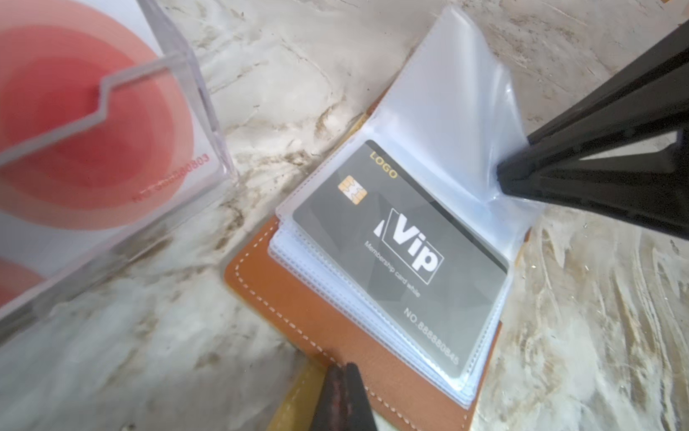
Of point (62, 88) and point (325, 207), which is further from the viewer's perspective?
point (325, 207)

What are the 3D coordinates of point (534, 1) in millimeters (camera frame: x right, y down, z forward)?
(183, -194, 281)

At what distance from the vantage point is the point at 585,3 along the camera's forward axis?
32.1 centimetres

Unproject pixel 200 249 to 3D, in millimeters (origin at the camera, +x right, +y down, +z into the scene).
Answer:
(-53, 12, 103)

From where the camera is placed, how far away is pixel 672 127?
0.087m

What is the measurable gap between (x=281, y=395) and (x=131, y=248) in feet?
0.224

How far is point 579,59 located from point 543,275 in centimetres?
22.7

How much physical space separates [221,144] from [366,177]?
0.059m

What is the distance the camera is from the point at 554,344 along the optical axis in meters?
0.134

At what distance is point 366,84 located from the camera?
163 mm

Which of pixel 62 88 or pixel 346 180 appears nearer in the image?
pixel 62 88

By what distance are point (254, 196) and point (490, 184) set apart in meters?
0.112

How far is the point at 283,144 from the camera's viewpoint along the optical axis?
13.1 centimetres

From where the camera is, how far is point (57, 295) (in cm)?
8.3

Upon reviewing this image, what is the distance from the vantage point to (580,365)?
0.439 ft

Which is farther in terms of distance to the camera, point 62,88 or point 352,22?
point 352,22

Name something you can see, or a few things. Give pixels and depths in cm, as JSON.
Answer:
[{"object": "strap", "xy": [292, 415], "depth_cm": 9.1}, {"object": "grey Vip card", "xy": [397, 254], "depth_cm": 11.5}]

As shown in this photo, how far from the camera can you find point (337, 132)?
0.143 meters
